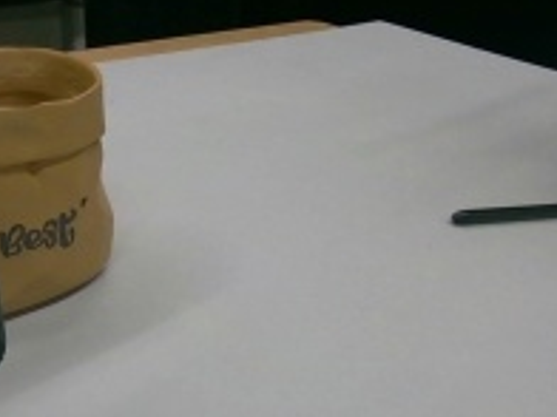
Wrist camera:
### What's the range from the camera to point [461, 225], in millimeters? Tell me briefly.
From the viewpoint of this photo, point [461, 225] is 323 millimeters away.

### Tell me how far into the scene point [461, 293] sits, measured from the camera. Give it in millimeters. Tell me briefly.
Point [461, 293] sits 266 millimeters from the camera.

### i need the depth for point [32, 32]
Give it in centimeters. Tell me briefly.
From the lens, point [32, 32] is about 179.6 centimeters away.

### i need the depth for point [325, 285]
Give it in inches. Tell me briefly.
Point [325, 285] lies at roughly 10.2 inches from the camera.

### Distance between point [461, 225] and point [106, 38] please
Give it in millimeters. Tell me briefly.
The segment joining point [461, 225] and point [106, 38] has a length of 2319 millimeters.

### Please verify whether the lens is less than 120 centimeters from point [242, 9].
no

